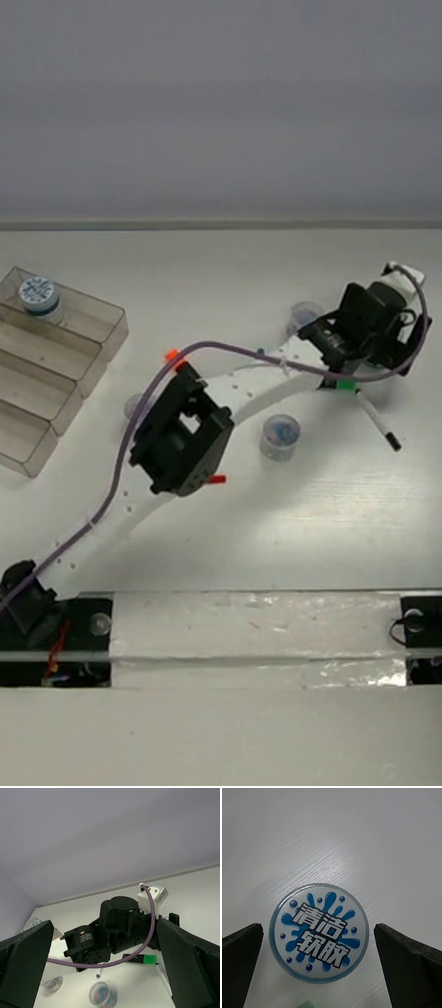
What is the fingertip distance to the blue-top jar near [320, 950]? Approx. 0.035m
